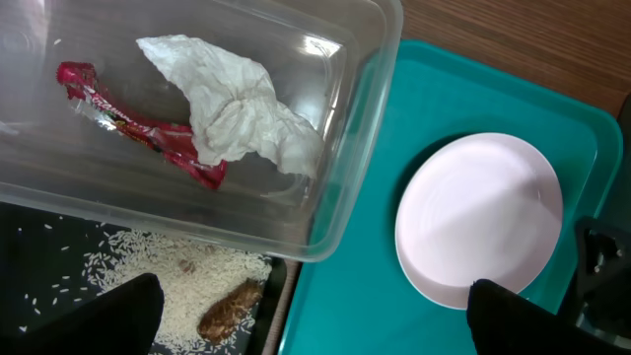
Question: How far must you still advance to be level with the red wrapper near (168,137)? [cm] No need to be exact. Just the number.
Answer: 17

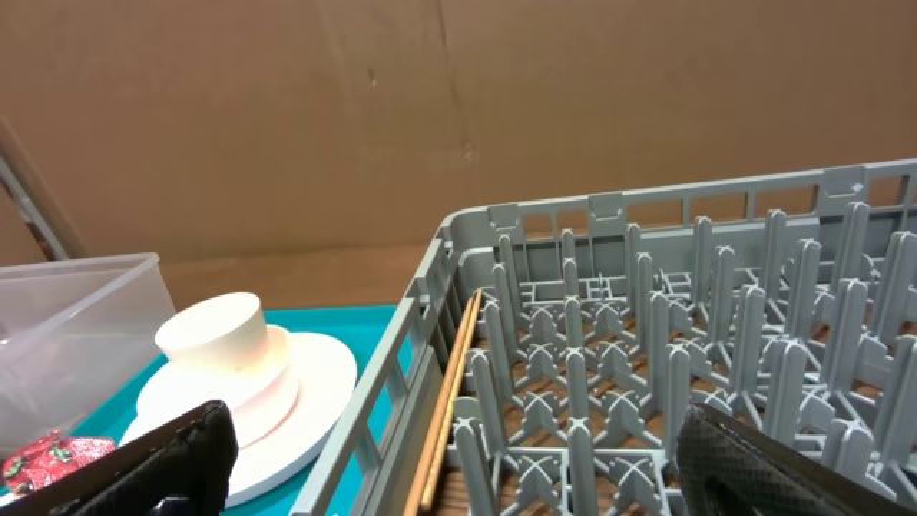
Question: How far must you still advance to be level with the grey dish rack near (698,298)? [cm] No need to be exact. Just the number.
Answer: 27

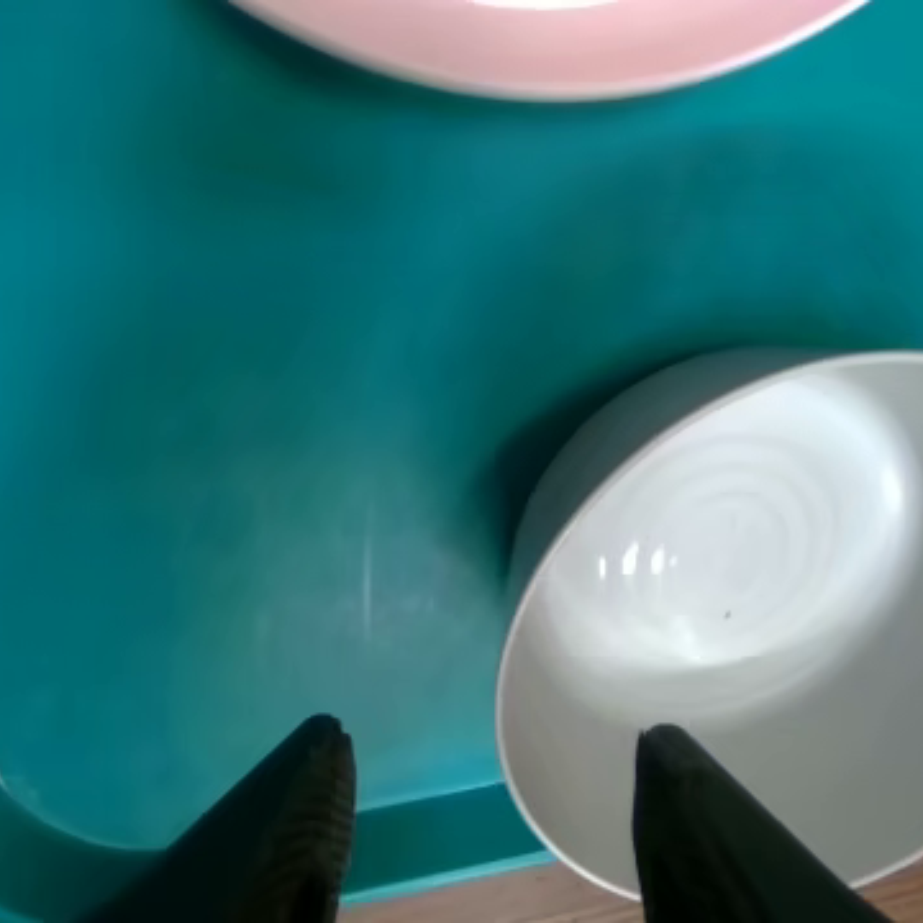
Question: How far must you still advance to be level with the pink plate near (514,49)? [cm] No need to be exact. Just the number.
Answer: 8

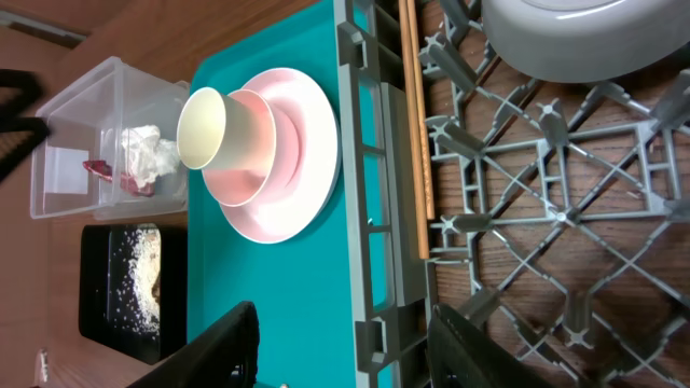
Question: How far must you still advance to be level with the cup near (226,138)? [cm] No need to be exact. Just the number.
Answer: 22

